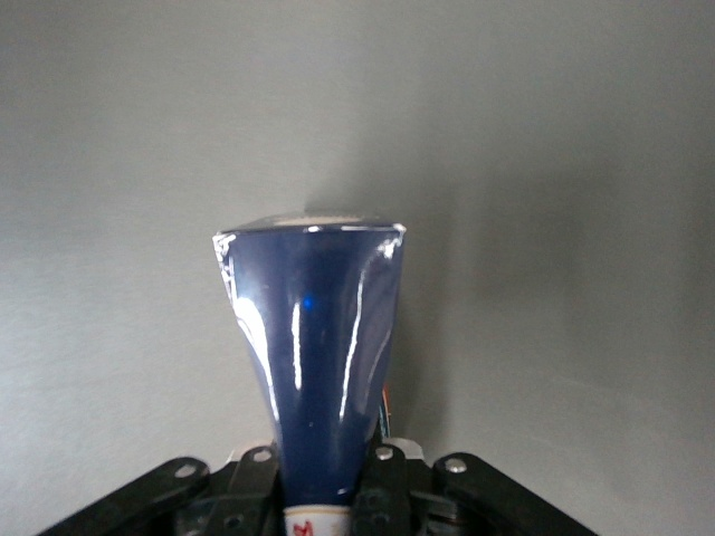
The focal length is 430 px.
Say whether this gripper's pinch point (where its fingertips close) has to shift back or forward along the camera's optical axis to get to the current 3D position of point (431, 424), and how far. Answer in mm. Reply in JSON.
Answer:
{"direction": "forward", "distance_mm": 84}

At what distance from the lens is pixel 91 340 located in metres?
0.26

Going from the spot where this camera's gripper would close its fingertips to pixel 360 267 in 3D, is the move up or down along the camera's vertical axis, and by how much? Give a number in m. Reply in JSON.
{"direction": "up", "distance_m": 0.054}

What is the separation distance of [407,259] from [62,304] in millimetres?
207

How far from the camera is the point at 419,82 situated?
0.23 meters

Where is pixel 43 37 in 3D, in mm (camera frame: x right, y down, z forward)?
(-178, -133, 243)

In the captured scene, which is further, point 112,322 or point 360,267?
point 112,322

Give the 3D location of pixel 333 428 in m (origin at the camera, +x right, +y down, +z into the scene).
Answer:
(-0.007, 0.038, 0.108)

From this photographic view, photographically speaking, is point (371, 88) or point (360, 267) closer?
point (360, 267)

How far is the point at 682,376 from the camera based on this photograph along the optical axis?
0.762ft

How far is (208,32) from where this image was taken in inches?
9.27

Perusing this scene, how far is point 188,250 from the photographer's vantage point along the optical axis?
0.815 ft

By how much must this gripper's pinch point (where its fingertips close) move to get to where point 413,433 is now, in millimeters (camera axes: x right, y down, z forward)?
(43, 40, 85)

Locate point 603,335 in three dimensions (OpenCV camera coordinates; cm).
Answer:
(13.2, 3.3, 23.4)

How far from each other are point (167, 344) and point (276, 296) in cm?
18.0

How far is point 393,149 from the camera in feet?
0.77

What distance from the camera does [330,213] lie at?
240 millimetres

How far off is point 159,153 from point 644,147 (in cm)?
26.2

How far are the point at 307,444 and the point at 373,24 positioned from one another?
21.3cm

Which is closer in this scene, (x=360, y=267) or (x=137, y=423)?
(x=360, y=267)

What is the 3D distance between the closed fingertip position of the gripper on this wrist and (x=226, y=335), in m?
0.11

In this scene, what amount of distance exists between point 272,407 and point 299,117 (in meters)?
0.17

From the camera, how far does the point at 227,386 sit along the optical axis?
0.835 ft

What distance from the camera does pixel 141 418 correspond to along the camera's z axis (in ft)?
0.86

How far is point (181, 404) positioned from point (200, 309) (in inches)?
2.34
